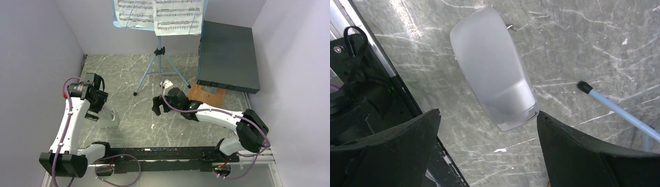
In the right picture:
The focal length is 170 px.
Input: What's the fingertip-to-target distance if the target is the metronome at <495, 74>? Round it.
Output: The metronome at <495, 74> lies roughly 0.04 m from the fingertips.
